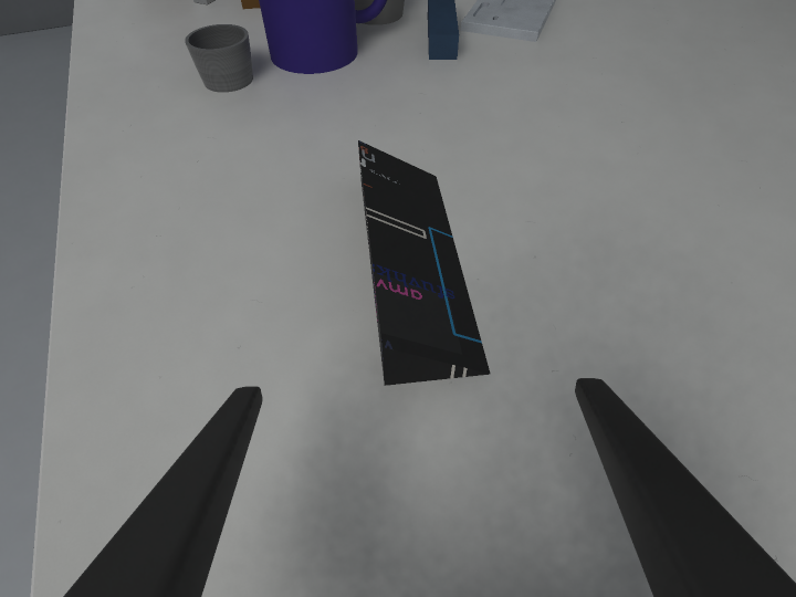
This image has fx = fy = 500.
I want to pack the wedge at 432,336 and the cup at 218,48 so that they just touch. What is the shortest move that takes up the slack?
15 centimeters
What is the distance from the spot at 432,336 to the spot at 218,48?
33 centimeters
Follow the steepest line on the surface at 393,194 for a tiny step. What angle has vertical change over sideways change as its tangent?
32°
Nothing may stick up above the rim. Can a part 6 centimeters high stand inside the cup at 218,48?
no
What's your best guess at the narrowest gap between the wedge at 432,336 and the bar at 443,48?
16 centimeters
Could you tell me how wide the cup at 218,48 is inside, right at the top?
4 centimeters
